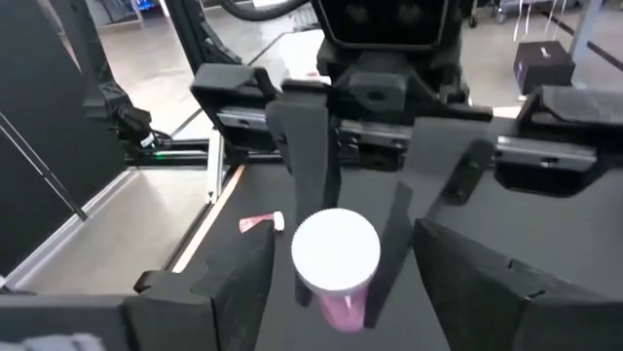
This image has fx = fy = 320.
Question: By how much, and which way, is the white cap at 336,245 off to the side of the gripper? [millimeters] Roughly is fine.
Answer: left: 3 mm

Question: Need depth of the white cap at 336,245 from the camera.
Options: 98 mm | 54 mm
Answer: 98 mm

